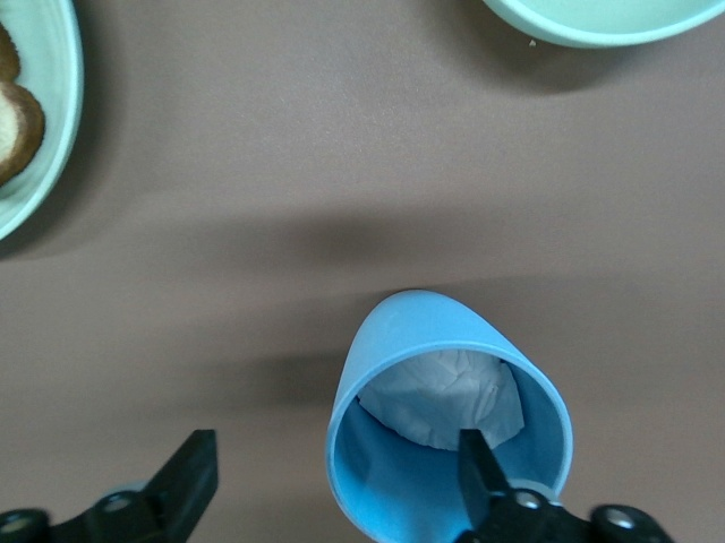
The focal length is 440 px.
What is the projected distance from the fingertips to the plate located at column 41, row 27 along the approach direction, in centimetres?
4.6
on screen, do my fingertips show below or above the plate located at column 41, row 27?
below
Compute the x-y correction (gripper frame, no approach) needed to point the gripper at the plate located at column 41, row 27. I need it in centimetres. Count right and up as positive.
(-13.5, +17.0)
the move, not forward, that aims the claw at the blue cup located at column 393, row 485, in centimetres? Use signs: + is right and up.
(+2.1, -2.0)
